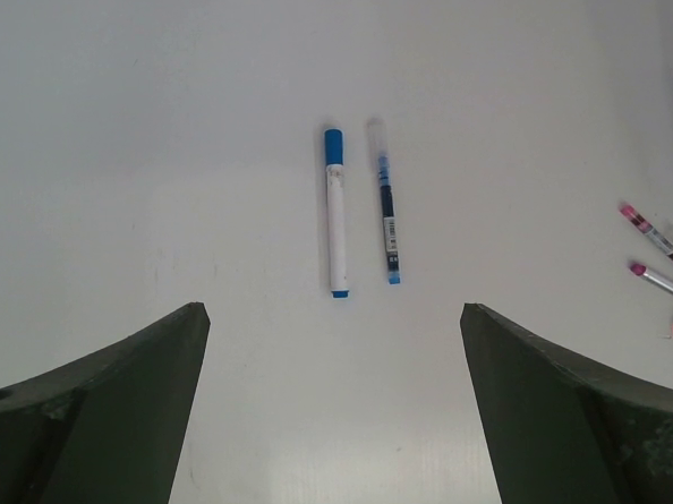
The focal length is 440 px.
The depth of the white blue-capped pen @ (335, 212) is 375 millimeters.
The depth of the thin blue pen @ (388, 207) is 383 millimeters.
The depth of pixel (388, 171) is 391 millimeters.
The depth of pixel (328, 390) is 368 millimeters.
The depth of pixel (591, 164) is 411 millimeters.
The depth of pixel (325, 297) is 376 millimeters.
